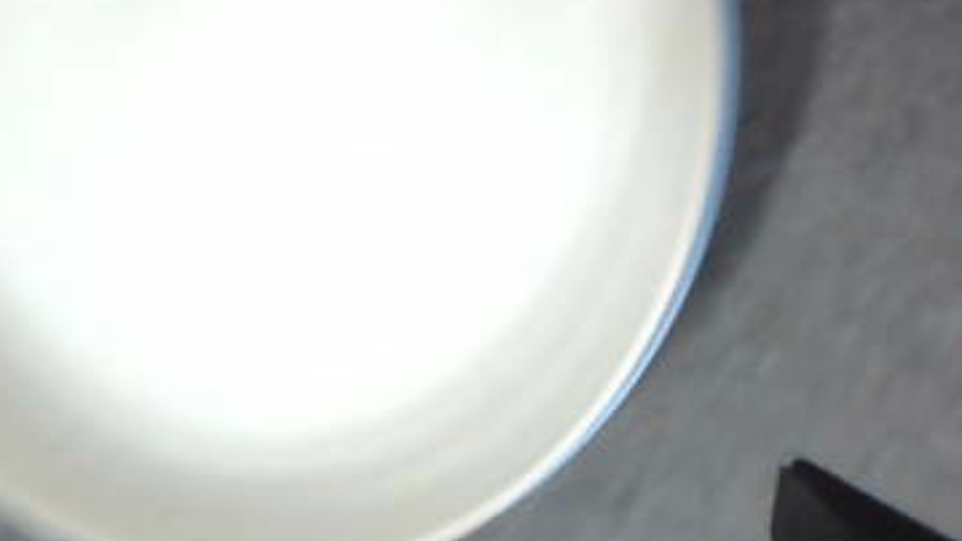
Determine if the end effector, advanced 6 centimetres along its pointing direction, would still be short of the white plate near x=255, y=54. -> yes
Vertically, in the tool's frame, how far is it from the tool tip's line to the white plate near x=255, y=54? -> up by 1 centimetre
Camera view: the white plate near x=255, y=54 left or right of the gripper? -> left
